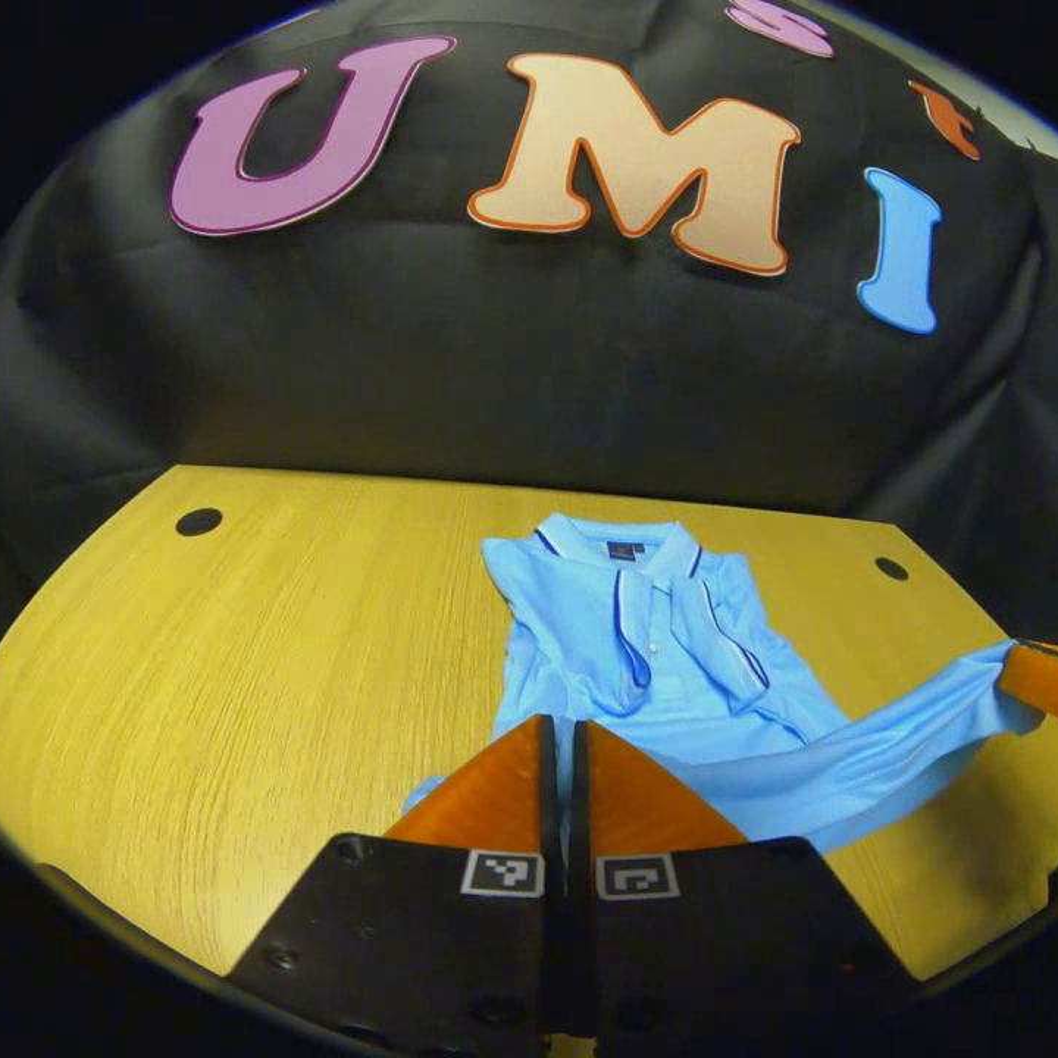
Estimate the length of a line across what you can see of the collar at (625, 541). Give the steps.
Physical size ≈ 15.2 cm
Edge pixels: (549, 517), (697, 565)
Size in pixels = √((697 − 549)² + (565 − 517)²) = 156 px
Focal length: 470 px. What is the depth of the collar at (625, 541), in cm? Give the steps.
Distance = focal length × physical size / size in pixels = 470 × 15.2 / 156 = 45.8 cm
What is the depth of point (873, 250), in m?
0.381
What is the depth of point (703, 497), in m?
0.589
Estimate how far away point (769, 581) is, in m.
0.449
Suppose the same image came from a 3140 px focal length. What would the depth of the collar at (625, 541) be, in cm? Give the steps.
Distance = focal length × physical size / size in pixels = 3140 × 15.2 / 156 = 305.9 cm
